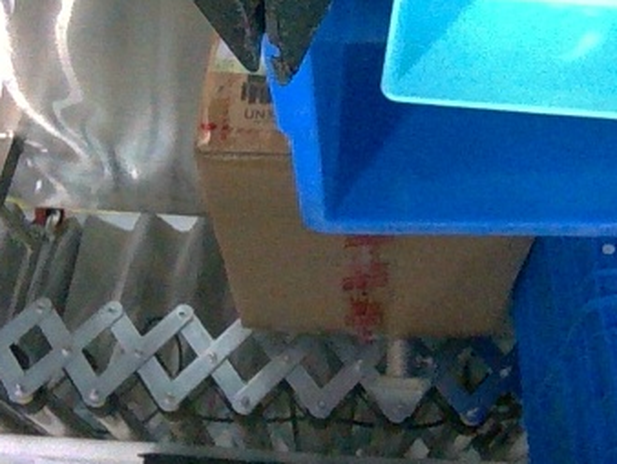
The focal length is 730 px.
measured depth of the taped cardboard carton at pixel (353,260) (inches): 35.9
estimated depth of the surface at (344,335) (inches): 43.4
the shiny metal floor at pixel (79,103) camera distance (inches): 37.9
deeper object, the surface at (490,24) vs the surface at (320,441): surface at (320,441)
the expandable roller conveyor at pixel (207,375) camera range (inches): 44.0
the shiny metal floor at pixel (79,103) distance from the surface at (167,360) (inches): 16.8
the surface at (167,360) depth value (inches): 45.5
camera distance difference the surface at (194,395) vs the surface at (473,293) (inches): 6.9
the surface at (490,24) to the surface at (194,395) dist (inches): 31.6
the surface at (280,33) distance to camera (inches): 3.4
